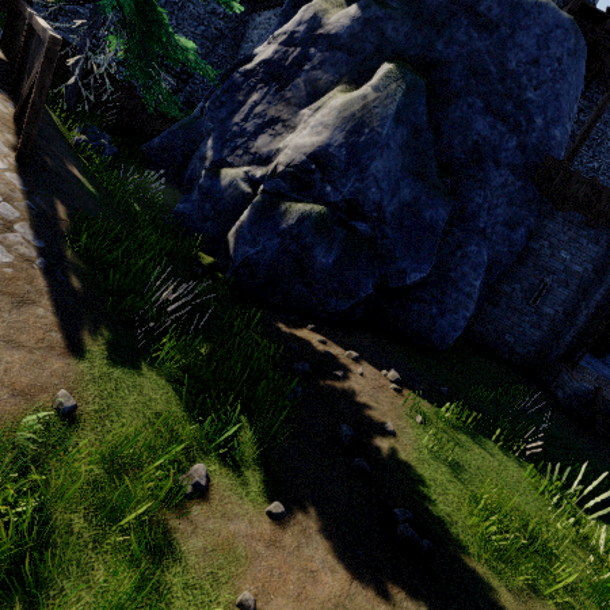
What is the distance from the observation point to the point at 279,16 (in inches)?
550

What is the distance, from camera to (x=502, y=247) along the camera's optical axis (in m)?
11.5

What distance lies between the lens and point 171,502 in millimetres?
4467

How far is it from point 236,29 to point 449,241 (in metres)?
18.9

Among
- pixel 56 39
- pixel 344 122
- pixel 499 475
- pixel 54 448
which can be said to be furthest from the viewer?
pixel 344 122

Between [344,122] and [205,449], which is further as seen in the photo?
[344,122]

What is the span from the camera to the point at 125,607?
3.55 m

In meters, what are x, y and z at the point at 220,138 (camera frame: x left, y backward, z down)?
(2.15, -11.46, -4.39)

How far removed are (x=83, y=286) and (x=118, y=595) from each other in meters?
3.94

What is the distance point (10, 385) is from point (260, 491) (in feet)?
8.82

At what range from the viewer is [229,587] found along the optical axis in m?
3.97

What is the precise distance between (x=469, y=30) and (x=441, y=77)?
1.79 metres

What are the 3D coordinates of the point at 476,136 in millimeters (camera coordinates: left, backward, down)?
(-4595, -10876, -4510)

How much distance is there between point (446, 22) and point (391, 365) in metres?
9.67

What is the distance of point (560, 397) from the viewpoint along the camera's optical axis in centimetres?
1183

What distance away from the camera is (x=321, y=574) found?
174 inches

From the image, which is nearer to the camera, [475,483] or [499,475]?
[475,483]

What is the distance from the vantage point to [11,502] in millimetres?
3680

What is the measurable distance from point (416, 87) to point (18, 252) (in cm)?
883

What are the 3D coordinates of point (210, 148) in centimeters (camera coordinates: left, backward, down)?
(240, -1149, -414)

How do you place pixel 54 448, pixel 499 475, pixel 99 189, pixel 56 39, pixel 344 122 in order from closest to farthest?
pixel 54 448 → pixel 56 39 → pixel 499 475 → pixel 99 189 → pixel 344 122

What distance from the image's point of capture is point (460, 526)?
5546 mm

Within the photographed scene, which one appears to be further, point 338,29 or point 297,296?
point 338,29
